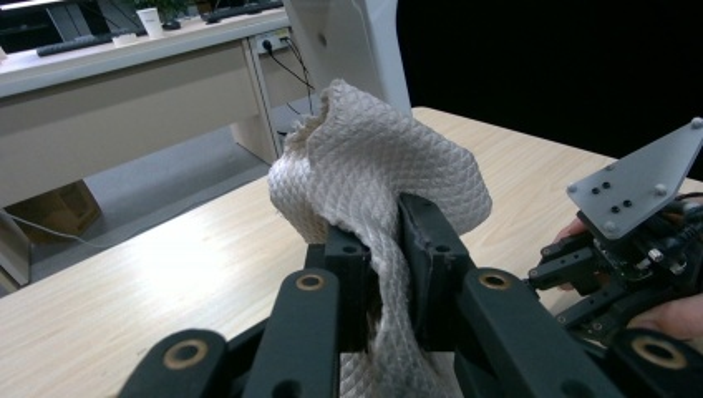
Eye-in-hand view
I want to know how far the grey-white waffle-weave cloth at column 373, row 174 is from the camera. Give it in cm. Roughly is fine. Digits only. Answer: 10
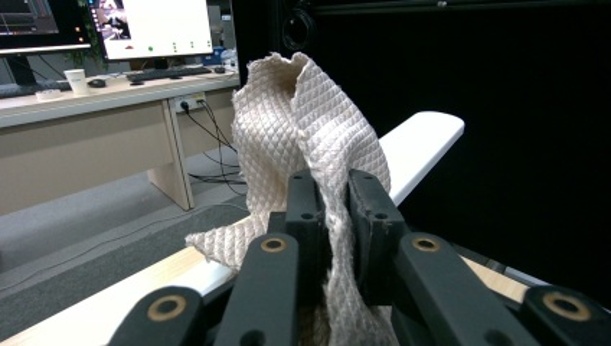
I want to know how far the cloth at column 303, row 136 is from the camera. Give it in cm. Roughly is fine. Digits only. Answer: 11
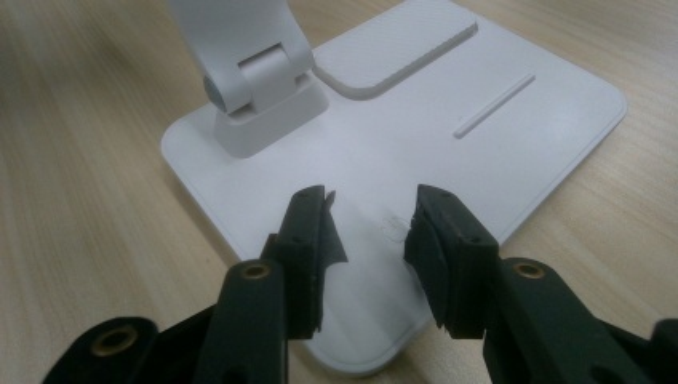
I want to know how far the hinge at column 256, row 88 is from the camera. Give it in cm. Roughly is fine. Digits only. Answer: 12
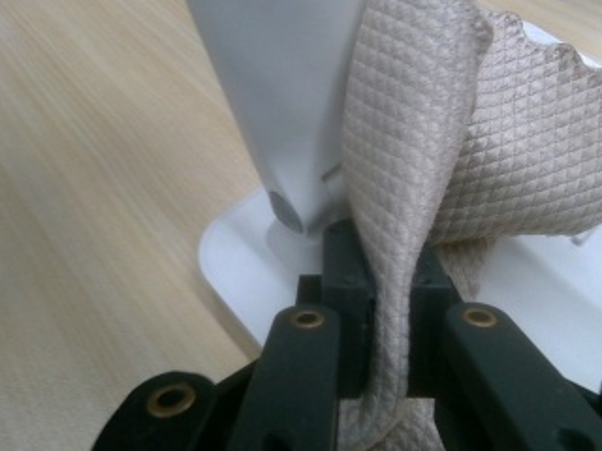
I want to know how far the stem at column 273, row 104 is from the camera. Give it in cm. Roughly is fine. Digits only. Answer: 8
